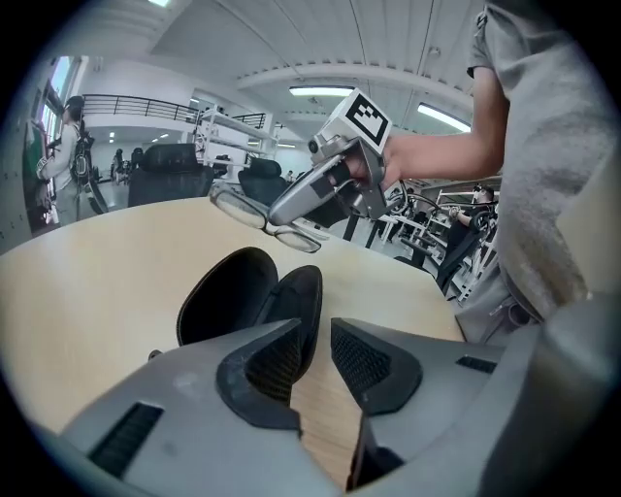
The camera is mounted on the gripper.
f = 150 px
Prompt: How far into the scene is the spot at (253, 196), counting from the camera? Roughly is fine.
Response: 102 cm

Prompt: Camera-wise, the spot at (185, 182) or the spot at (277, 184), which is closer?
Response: The spot at (185, 182)

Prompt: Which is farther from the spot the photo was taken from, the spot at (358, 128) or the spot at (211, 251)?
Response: The spot at (211, 251)

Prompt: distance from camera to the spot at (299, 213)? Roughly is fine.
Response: 16 cm

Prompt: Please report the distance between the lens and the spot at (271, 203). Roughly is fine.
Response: 117 cm

